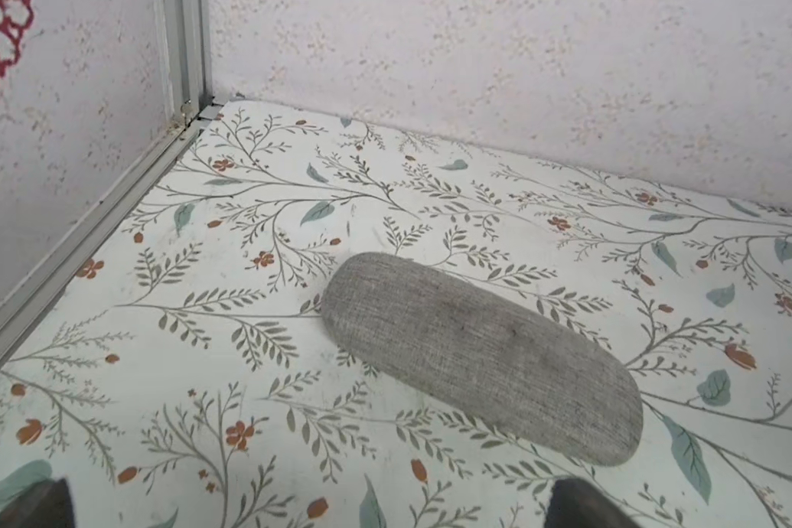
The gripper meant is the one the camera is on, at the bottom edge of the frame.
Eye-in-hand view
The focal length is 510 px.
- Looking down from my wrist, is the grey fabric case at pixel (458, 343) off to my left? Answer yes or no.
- No
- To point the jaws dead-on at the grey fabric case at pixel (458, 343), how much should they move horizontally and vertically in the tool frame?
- Right 65 mm, down 74 mm
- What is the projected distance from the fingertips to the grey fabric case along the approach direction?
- About 131 mm
